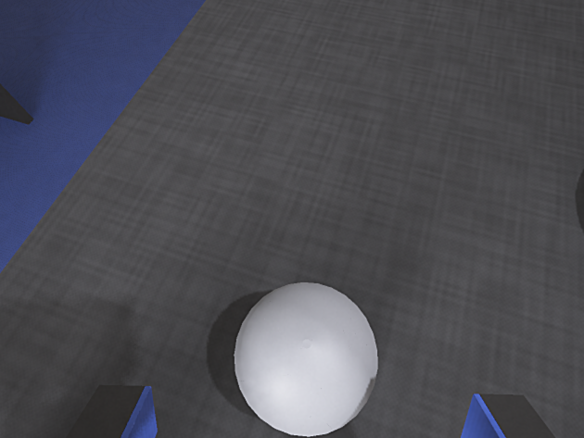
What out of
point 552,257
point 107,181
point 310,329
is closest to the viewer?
point 310,329

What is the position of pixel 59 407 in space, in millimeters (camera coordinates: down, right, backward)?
(101, -124, -189)

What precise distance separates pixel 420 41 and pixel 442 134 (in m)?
0.11

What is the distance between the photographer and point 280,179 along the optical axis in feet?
0.83

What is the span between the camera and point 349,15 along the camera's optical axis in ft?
1.10

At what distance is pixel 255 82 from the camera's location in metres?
0.30

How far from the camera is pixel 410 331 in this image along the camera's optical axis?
20.4 centimetres

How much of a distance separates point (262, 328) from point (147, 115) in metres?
0.21

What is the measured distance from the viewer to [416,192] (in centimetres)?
24.6

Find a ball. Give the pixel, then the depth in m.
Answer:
(306, 359), 0.136 m

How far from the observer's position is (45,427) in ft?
0.61

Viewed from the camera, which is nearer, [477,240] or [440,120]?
[477,240]

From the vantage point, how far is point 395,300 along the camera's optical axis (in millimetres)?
212

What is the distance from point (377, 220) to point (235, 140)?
0.12 metres

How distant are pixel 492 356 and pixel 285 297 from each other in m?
0.13

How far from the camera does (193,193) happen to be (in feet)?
0.82

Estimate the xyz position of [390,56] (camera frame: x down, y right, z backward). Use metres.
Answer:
(-0.143, 0.086, -0.310)

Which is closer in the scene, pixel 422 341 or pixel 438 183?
pixel 422 341
